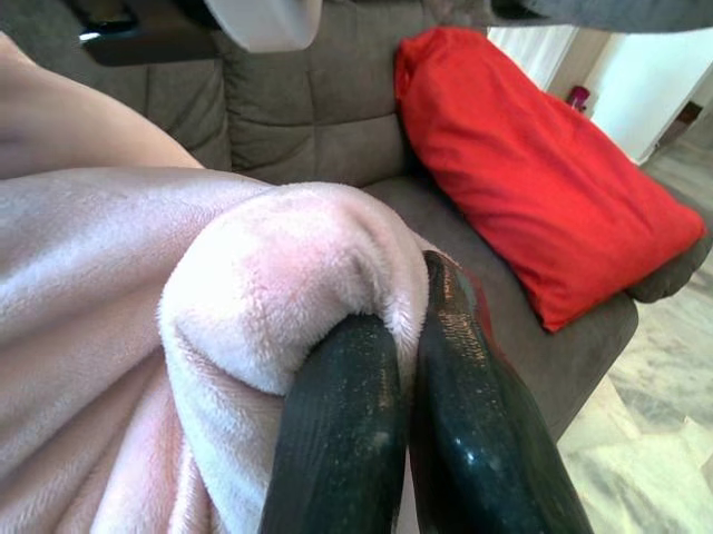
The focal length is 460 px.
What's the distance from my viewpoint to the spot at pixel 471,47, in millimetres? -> About 905 millimetres
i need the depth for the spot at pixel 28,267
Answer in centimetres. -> About 8.4 centimetres
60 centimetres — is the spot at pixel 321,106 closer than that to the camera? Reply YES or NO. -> NO
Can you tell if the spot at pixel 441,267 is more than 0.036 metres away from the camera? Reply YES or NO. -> YES
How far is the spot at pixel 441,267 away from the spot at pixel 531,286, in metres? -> About 0.683 metres
